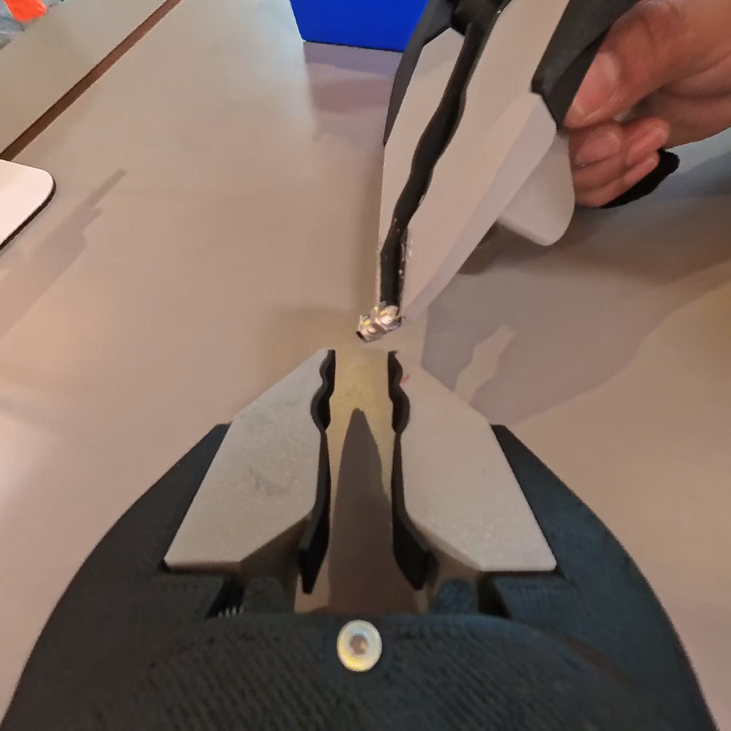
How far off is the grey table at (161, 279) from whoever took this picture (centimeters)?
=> That's 23.4 cm.
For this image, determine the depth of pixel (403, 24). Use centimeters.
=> Close to 29.9 cm.
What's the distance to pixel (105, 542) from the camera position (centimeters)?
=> Around 6.5 cm.
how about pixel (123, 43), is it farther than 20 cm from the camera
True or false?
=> true
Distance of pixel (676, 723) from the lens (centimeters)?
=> It's roughly 4.4 cm from the lens.
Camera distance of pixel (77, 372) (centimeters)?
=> 20.8 cm, roughly.
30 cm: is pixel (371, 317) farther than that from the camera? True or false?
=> false
